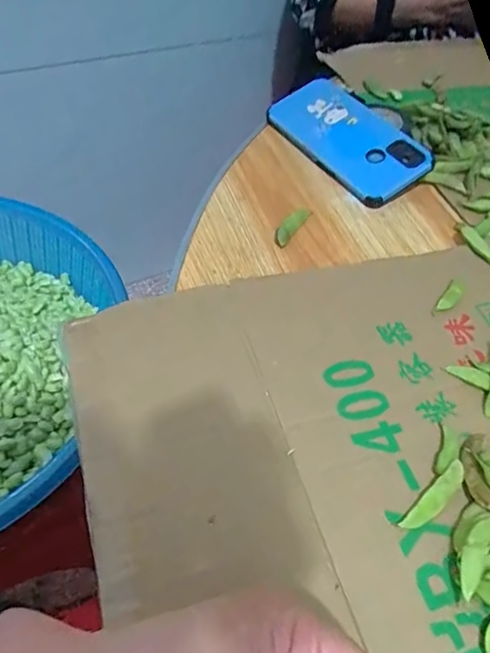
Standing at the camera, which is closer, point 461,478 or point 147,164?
point 461,478

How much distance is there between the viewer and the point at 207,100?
105.2 centimetres

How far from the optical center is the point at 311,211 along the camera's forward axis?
44.6 cm

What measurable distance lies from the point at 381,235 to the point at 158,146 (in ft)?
2.46

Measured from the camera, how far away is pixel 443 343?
14.38 inches

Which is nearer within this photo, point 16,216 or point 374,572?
point 374,572

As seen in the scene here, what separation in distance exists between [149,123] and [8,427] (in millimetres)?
714

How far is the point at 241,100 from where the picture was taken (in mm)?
1114

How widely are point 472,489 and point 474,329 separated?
126 millimetres

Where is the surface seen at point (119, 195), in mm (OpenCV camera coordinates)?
(-261, -272, 1069)

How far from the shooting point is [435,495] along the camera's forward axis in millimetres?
292

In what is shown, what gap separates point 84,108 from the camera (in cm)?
81.1

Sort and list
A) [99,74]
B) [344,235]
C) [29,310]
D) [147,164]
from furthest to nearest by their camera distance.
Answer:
[147,164] → [99,74] → [29,310] → [344,235]

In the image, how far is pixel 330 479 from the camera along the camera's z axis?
0.37 metres

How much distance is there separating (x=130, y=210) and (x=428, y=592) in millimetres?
1002

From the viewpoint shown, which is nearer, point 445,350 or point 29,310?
point 445,350

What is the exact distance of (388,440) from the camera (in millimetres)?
315

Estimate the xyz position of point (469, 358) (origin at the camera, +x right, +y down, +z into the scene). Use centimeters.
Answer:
(15.5, 2.2, 35.4)

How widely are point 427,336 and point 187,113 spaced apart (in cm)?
84.7

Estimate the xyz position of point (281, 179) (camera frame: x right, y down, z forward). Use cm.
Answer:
(3.4, -13.4, 47.0)

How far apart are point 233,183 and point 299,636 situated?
35.8cm

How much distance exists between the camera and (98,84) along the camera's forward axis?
2.591ft

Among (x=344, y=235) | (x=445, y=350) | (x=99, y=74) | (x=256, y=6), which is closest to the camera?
(x=445, y=350)
